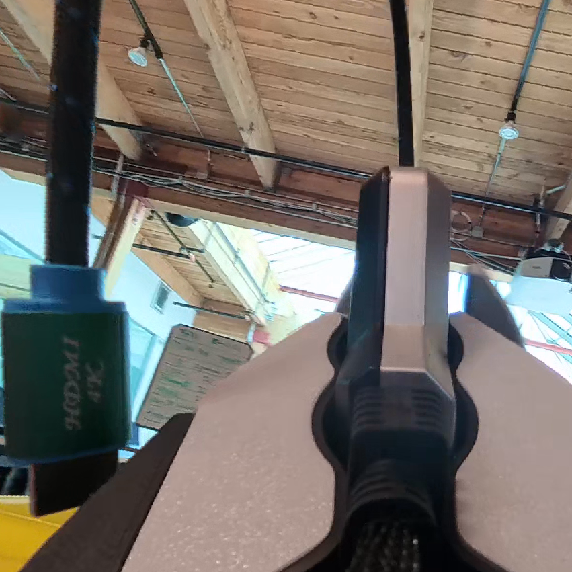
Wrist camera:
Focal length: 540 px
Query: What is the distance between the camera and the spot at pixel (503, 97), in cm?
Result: I'd estimate 343.3cm.
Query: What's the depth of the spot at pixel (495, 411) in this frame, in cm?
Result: About 8.5cm from the camera.
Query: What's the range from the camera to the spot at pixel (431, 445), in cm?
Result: Its depth is about 7.7cm.
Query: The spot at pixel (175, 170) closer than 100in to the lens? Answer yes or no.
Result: no
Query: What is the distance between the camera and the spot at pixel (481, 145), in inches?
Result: Around 154.3in.
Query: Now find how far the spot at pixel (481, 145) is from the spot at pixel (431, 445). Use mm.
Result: ~4236mm
